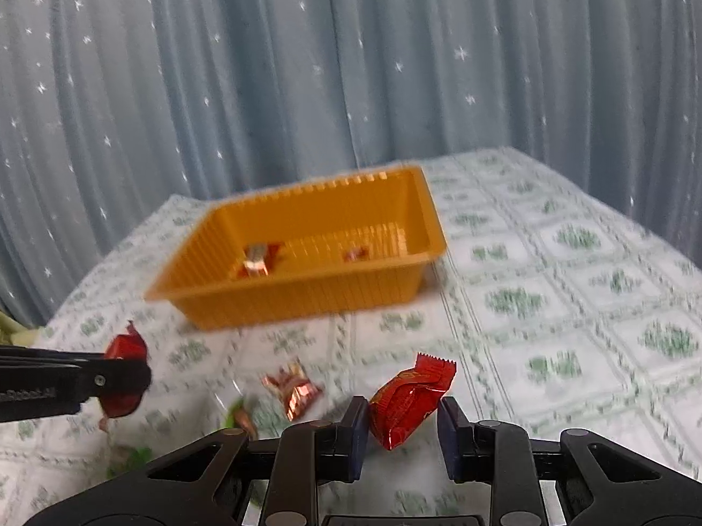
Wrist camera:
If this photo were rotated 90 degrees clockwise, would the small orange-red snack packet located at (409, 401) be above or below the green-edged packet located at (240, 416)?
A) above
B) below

B

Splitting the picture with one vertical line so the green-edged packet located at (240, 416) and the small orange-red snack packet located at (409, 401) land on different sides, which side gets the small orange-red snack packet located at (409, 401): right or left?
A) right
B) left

A

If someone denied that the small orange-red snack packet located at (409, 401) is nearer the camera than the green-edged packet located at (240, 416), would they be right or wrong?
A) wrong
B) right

A

